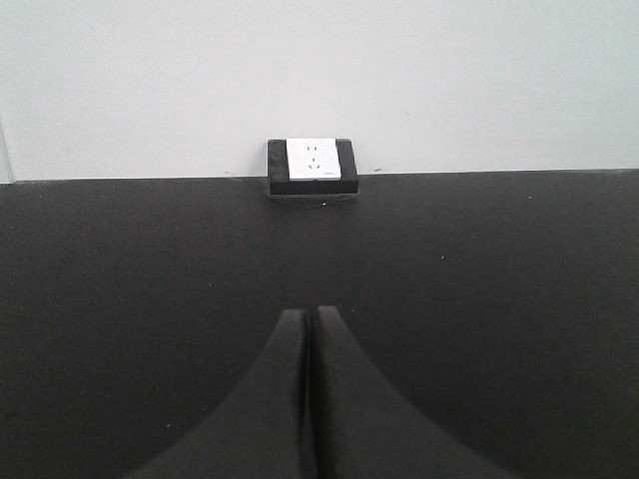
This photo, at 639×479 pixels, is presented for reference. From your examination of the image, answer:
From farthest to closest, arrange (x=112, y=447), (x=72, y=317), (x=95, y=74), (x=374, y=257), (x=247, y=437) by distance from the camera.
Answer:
1. (x=95, y=74)
2. (x=374, y=257)
3. (x=72, y=317)
4. (x=112, y=447)
5. (x=247, y=437)

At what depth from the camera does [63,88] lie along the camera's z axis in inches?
30.19

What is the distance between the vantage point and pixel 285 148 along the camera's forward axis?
82.9 cm

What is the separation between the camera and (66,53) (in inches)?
29.27

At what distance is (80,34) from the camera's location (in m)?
0.734

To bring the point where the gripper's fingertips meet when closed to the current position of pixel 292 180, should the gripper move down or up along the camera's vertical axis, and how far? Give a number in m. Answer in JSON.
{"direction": "up", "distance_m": 0.089}

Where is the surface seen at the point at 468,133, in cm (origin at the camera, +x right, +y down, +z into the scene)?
(28.9, -15.1, 89.5)

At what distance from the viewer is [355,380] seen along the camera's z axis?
8.3 centimetres

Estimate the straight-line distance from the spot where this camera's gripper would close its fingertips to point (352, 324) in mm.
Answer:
396

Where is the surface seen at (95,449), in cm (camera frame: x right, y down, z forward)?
(-15.8, 17.2, 36.5)

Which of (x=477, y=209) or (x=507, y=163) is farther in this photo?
(x=507, y=163)

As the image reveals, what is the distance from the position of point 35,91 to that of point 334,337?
0.817 meters

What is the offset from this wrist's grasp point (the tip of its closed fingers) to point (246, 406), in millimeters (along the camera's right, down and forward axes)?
(-10, -1, -45)

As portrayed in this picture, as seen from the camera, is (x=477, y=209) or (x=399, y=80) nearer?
(x=477, y=209)

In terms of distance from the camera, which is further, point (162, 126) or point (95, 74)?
point (162, 126)

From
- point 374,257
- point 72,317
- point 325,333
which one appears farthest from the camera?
point 374,257

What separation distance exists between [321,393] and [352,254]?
21.45 inches

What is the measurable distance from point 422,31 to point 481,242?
362 mm

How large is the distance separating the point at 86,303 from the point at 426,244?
0.422 m

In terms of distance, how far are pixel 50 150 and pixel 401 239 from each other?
1.916 feet

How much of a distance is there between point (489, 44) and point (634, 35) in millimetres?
263

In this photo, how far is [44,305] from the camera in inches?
20.52

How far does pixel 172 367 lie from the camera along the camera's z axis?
44.3cm

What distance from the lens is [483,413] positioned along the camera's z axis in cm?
40.5

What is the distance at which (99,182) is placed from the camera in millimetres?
834

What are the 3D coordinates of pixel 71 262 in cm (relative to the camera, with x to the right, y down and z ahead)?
(-28.9, 5.7, 60.2)

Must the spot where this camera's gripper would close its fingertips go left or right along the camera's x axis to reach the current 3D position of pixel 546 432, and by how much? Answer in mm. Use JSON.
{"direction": "right", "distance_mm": 186}
